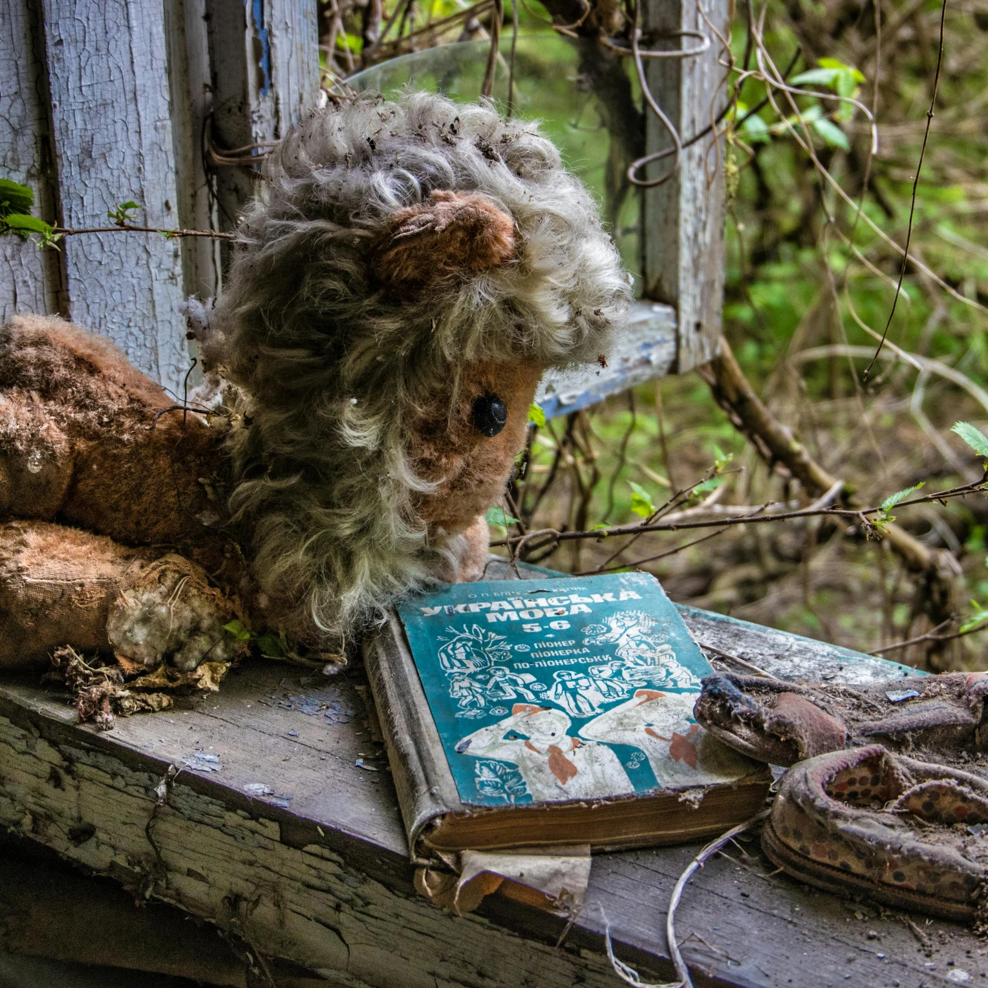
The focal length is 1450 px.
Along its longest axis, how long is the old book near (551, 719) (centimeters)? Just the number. 19.5
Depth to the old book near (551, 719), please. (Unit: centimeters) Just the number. 69.1
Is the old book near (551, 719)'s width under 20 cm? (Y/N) Y
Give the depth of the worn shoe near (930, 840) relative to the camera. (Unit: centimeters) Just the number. 63.4
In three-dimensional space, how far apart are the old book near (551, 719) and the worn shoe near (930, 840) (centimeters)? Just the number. 17.8
